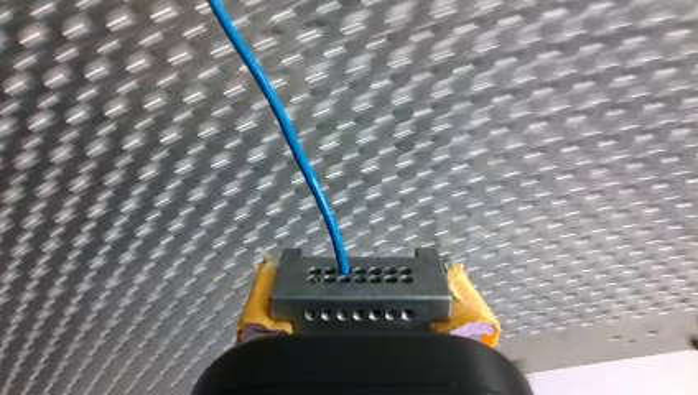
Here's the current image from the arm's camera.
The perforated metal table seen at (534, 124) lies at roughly twenty-seven centimetres from the camera.
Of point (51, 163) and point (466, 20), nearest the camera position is point (466, 20).
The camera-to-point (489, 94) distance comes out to twenty-five centimetres.
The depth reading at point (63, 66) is twenty-three centimetres.
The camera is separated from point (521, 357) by forty-two centimetres.
